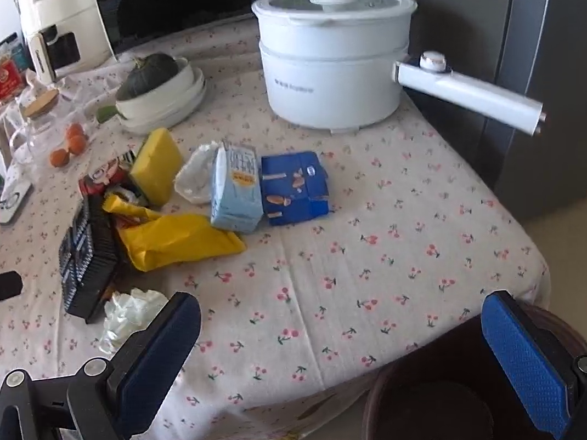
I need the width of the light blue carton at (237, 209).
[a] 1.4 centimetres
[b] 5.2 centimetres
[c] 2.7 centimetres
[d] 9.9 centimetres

[b] 5.2 centimetres

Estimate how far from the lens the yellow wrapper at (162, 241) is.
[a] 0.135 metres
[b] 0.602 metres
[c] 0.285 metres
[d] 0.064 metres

[c] 0.285 metres

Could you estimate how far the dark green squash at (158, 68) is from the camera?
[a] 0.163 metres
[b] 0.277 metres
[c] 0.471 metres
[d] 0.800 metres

[c] 0.471 metres

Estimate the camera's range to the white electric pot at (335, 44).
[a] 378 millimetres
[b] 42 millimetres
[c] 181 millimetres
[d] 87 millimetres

[a] 378 millimetres

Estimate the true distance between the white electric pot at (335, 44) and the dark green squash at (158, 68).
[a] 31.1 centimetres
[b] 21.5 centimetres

[a] 31.1 centimetres

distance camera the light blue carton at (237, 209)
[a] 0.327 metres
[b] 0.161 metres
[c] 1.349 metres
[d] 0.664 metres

[a] 0.327 metres

